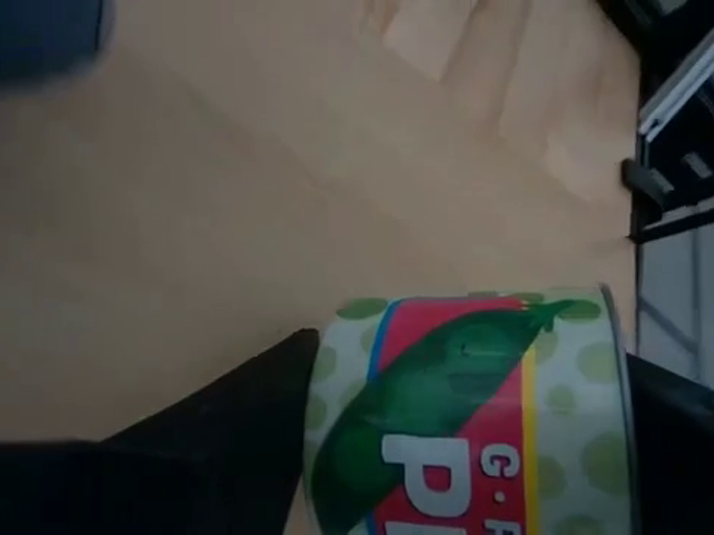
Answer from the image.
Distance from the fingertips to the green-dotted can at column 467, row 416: 1.4 inches.
